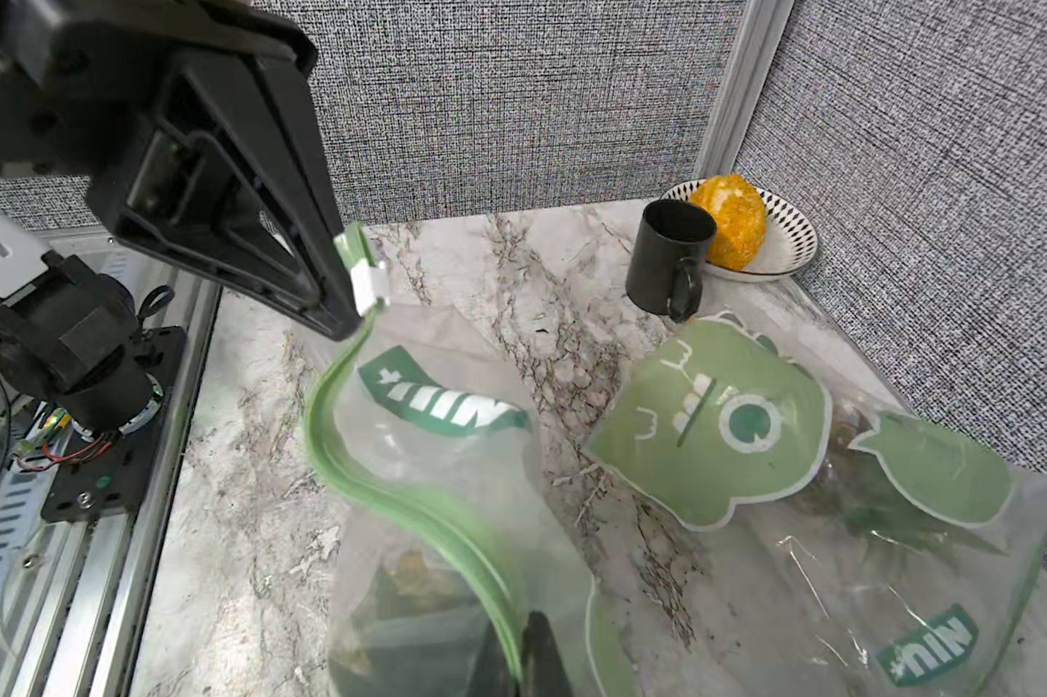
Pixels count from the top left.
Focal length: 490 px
<question>Does the black mug @ (660,283) have a width larger than 5.7 cm? Answer yes or no.</question>
<answer>yes</answer>
<question>From this vantage point, how far off is the black mug @ (660,283)?</question>
<answer>56.0 cm</answer>
